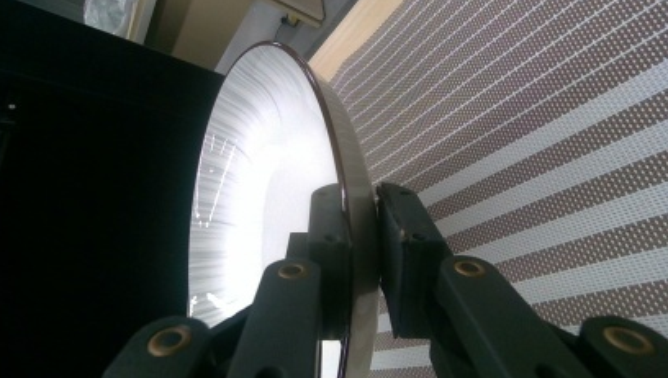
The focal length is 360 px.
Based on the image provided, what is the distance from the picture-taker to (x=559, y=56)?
17.9cm

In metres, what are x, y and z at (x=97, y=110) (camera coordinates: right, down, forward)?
(-0.858, -0.285, 1.267)

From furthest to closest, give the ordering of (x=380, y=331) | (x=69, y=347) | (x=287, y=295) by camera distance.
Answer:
(x=69, y=347), (x=380, y=331), (x=287, y=295)

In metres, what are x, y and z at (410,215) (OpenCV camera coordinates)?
(0.018, 0.006, 0.084)

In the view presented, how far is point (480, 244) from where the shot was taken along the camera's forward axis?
7.82 inches

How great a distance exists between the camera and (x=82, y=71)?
1.22 meters

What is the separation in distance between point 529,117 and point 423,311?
15.2 cm

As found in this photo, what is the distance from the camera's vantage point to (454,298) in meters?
0.06

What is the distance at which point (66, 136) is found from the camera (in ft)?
4.03

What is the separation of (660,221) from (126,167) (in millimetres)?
1494

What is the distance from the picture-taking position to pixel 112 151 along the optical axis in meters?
1.30

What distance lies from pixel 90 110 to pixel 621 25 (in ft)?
4.92

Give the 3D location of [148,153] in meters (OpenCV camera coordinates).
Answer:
(-0.717, -0.139, 1.357)

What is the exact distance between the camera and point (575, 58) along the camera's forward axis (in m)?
0.17

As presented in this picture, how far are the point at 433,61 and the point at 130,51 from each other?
1.36 m

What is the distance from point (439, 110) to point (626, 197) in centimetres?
11.4

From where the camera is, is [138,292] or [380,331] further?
[138,292]

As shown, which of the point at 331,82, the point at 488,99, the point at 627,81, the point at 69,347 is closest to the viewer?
the point at 627,81

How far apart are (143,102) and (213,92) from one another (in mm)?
263

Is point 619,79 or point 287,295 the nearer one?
point 287,295

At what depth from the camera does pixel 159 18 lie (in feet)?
4.79

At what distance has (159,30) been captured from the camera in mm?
1504

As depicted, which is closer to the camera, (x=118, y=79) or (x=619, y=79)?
(x=619, y=79)
